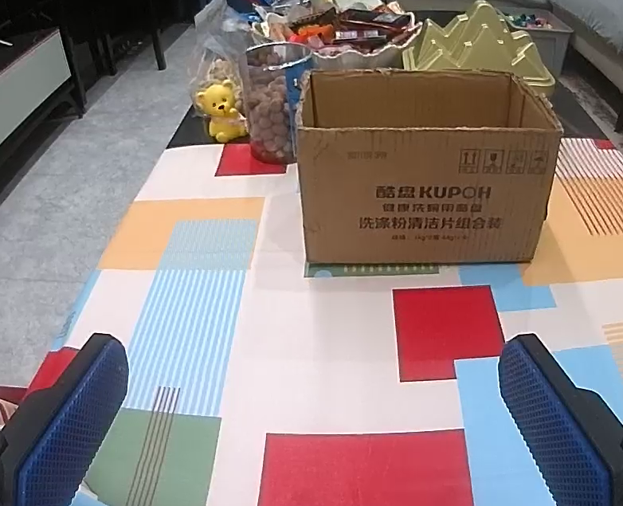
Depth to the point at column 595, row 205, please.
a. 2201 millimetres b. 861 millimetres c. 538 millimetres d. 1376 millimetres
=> c
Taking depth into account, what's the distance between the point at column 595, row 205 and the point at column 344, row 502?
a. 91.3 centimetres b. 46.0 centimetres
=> b
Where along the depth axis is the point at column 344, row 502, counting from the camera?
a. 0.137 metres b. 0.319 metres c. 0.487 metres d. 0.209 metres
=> b
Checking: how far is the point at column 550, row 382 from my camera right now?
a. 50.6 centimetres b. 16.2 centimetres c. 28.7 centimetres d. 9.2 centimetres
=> d
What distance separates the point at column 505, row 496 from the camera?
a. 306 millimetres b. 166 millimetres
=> a
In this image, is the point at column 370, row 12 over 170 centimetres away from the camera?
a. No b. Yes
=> a
